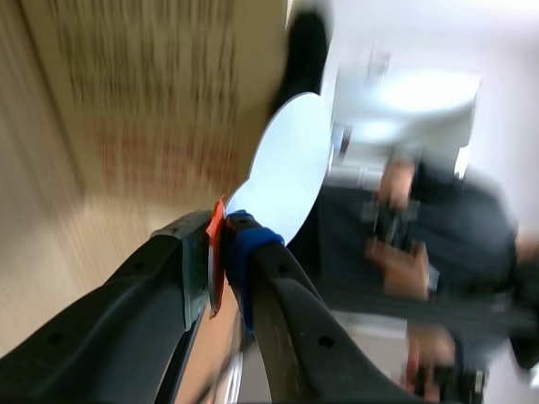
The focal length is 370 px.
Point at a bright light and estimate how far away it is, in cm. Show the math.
Position in the image: (417, 91)
Edge pixels: (377, 91), (476, 91)
Size in pixels = 476 − 377 = 99 px
Real size ≈ 67.8 cm
Distance from the camera = focal length × real size ÷ size in pixels = 370 × 67.8 ÷ 99 = 253.4 cm
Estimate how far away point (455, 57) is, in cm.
254.4
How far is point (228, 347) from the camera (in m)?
0.695
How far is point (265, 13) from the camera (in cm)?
11.7
